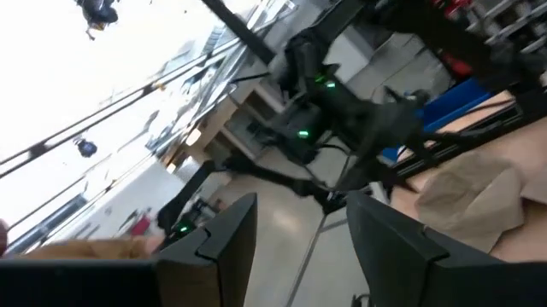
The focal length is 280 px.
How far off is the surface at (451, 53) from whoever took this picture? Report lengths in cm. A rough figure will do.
About 53 cm.

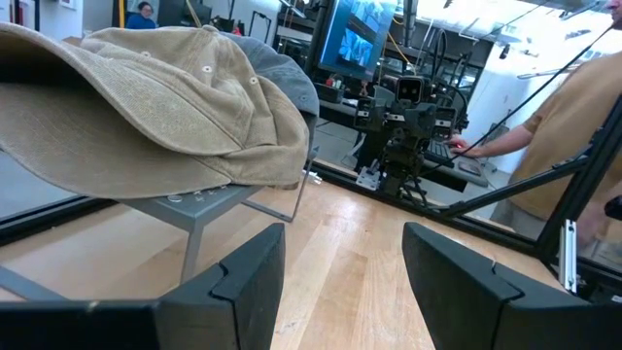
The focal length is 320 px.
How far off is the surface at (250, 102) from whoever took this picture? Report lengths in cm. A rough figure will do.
About 29 cm.

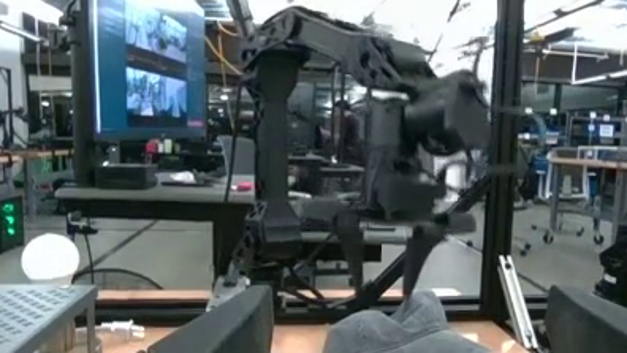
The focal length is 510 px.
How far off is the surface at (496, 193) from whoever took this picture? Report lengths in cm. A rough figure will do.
About 77 cm.

